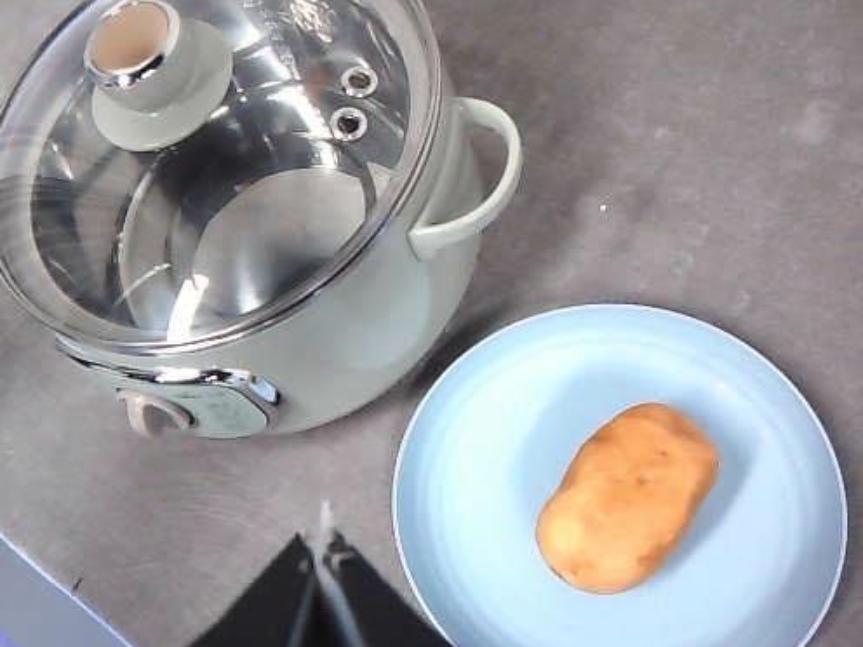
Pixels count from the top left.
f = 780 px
[request] Would 'it's to the right of the brown potato' be a correct hint for locating the lid in this photo?
[a] yes [b] no
[reply] b
[request] Which side of the photo, top or bottom, should a crop start from so that the brown potato disappears before the lid?
[a] bottom [b] top
[reply] a
[request] Which way should I push the lid to get it farther from the brown potato: left or right, from the camera's view?
[a] right [b] left
[reply] b
[request] To approach the plate at pixel (695, 637), should a gripper at the image's centre head left or right in the picture?
[a] left [b] right
[reply] b
